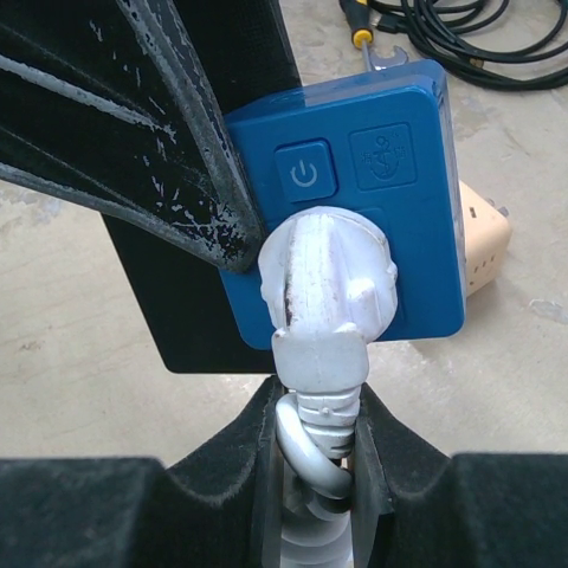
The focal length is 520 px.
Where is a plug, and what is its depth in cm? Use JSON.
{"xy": [486, 225], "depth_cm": 28.7}
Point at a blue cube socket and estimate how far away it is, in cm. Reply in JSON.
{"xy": [344, 142], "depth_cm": 10.7}
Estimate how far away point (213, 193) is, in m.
0.109
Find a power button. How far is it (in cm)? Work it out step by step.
Location: (305, 172)
Opposite edges: (300, 145), (312, 199)
Size in the image = √((312 − 300)² + (199 − 145)²) = 55 px
Actual size ≈ 1.2 cm
Distance = focal length × actual size / size in the image = 520 × 1.2 / 55 = 11.3 cm
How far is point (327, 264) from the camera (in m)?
0.104
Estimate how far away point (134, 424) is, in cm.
30.7
